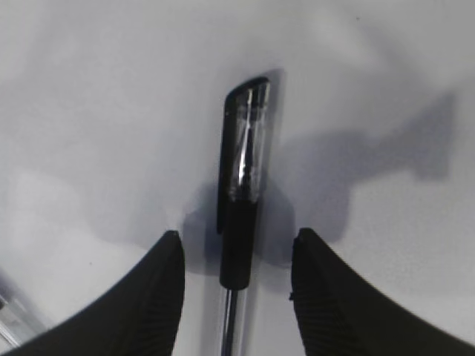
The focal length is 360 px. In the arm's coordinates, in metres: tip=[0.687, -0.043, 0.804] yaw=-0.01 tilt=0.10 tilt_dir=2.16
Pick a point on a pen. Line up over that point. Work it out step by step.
Pen: pixel (241, 215)
Going straight down, the gripper lands at: (235, 240)
Error right in the picture ≈ 0.003 m
Error up in the picture ≈ 0.012 m
Picture right, in the arm's axes = (cos(yaw), sin(yaw)) = (cos(-0.01), sin(-0.01)) = (1.000, -0.010)
Picture up, in the arm's axes = (-sin(yaw), cos(yaw)) = (0.010, 1.000)
Move = error right × picture right + error up × picture up = 0.003 × (1.000, -0.010) + 0.012 × (0.010, 1.000) = (0.003, 0.012) m
Target = tip + move = (0.687, -0.043) + (0.003, 0.012) = (0.690, -0.031) m
Distance to move = √(0.003² + 0.012²) = 0.012 m
Lined up before moving (within 0.02 m)? 0.012 < 0.02, so yes
